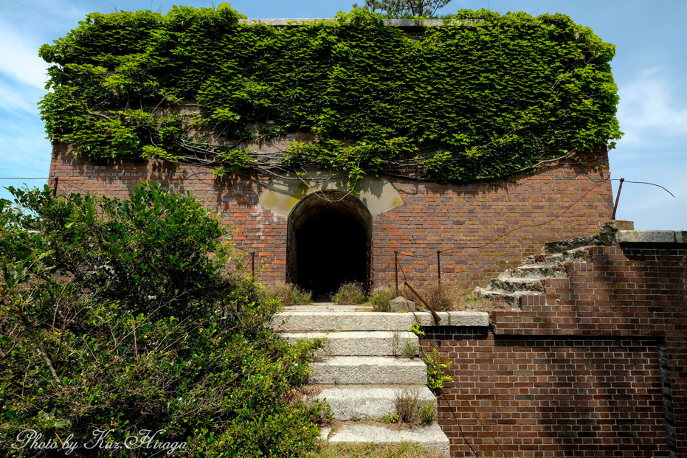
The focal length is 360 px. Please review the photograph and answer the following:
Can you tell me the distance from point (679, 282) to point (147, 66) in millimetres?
10727

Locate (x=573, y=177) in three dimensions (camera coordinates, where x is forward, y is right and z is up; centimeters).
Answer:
(801, 507, 113)

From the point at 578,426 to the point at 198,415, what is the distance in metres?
5.13

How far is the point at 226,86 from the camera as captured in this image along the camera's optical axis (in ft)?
26.6

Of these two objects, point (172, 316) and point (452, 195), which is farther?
point (452, 195)

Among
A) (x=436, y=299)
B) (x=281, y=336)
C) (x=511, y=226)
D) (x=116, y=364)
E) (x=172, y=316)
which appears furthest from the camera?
(x=511, y=226)

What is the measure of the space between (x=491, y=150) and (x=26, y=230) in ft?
25.8

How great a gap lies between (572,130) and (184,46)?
8773 mm

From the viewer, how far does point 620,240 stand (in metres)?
5.39

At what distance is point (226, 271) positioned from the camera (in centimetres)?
461

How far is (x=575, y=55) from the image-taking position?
8.24 metres

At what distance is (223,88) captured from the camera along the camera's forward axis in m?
8.09

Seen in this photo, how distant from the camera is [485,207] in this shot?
26.0 ft

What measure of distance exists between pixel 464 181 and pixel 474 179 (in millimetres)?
208

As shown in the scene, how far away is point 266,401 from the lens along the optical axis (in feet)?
10.8

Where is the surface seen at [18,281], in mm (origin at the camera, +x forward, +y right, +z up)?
(2852, -2556, -415)

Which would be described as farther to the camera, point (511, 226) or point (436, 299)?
point (511, 226)

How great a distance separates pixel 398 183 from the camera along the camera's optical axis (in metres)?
8.01

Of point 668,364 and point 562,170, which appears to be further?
point 562,170

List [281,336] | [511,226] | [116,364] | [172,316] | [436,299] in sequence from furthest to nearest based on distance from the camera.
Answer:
[511,226] → [436,299] → [281,336] → [172,316] → [116,364]

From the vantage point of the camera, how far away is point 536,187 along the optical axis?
26.2 ft

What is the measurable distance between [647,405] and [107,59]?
11.9 m

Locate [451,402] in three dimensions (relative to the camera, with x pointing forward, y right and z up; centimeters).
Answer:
(501, 151, -243)
